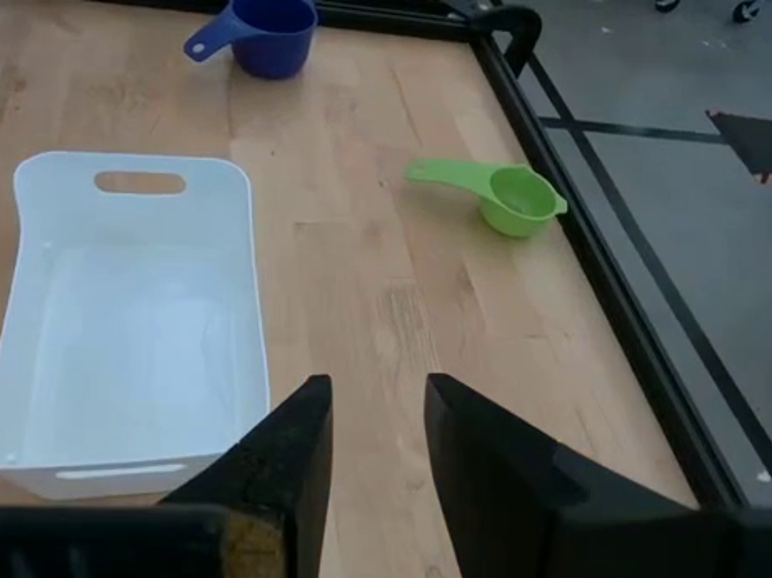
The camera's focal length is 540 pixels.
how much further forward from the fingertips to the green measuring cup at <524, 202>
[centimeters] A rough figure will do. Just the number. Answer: 38
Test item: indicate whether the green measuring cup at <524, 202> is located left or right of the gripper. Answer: right
